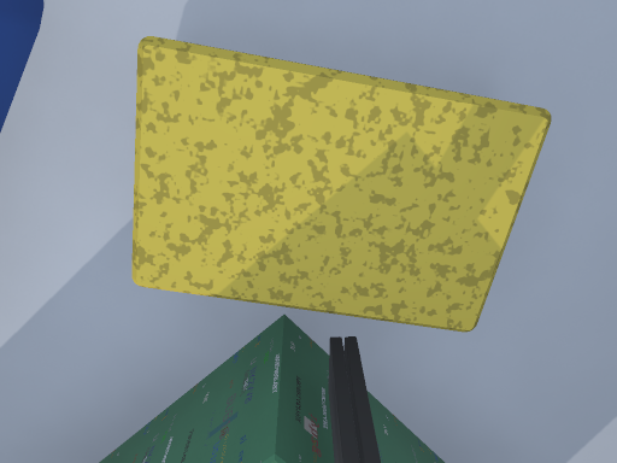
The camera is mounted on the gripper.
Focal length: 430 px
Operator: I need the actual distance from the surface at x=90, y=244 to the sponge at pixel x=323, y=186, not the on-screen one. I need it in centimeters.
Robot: 8.9cm
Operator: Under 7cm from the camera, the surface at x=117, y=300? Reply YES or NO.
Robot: NO
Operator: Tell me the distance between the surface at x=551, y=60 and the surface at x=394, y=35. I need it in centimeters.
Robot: 4.8cm
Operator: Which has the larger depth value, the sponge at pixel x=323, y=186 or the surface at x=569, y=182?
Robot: the surface at x=569, y=182
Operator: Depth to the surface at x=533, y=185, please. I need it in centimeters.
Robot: 14.4cm
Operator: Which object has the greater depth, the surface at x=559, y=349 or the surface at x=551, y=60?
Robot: the surface at x=559, y=349
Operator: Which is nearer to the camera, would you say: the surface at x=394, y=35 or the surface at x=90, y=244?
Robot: the surface at x=394, y=35
